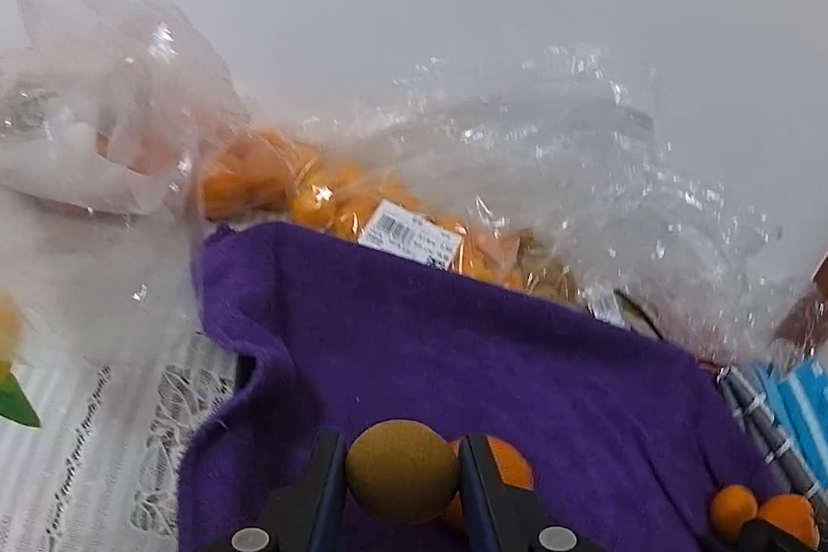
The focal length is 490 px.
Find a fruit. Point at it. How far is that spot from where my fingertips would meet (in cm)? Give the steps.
Where the fingertips would meet: pixel (399, 451), depth ≈ 13.1 cm
Fruit: pixel (402, 469), depth ≈ 11.0 cm
Ahead = object depth - fingertip depth = 11.0 - 13.1 = -2.1 cm
Right of the fingertips ≈ 0.1 cm
Down from the fingertips ≈ -0.1 cm
Straight-line distance = √(ahead² + right² + down²) = √((-2.1)² + 0.1² + (-0.1)²) = 2.1 cm
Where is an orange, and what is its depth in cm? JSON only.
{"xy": [731, 508], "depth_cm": 22.6}
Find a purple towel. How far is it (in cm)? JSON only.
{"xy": [358, 337], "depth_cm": 23.6}
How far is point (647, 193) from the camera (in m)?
0.393
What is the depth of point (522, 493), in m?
0.096
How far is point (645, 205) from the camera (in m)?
0.395
